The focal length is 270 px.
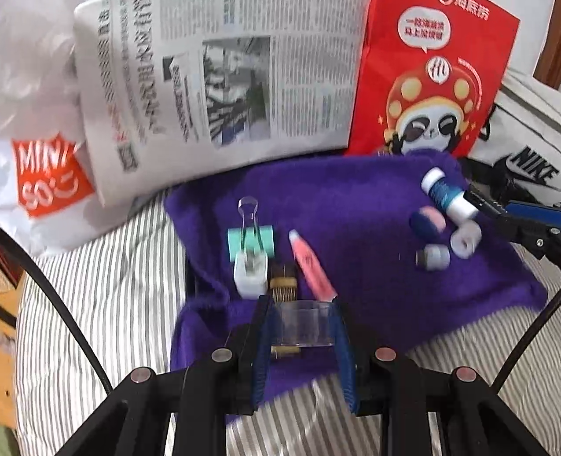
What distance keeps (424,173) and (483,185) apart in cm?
14.2

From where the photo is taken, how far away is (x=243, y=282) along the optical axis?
0.670ft

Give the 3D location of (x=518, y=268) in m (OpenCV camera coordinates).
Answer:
(0.253, 0.042, 0.203)

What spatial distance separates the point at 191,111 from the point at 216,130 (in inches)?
1.21

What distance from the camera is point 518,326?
0.628ft

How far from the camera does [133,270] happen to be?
24.3 centimetres

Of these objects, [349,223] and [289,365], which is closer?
[289,365]

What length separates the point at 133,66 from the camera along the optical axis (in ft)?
0.568

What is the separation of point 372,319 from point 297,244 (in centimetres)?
9.4

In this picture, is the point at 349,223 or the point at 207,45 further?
the point at 349,223

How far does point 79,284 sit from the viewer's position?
227 millimetres

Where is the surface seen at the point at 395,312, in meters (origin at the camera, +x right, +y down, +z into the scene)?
(0.100, 0.074, 0.213)

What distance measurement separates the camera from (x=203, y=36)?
0.182 meters

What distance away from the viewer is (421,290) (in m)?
0.225

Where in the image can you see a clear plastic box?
(303, 323)

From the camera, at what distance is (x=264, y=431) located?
6.16 inches

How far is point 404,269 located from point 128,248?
0.943ft

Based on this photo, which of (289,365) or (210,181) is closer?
(289,365)
